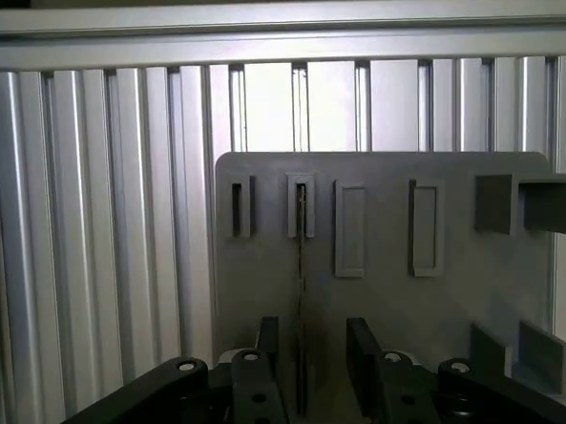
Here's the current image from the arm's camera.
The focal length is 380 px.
- depth to the ram seen at (301, 267): 233 mm
- the spot at pixel (359, 202) camera distance: 224 mm
- depth at the spot at pixel (544, 256): 235 mm
- the spot at pixel (125, 149) to the spot at pixel (303, 400) straight line: 192 mm
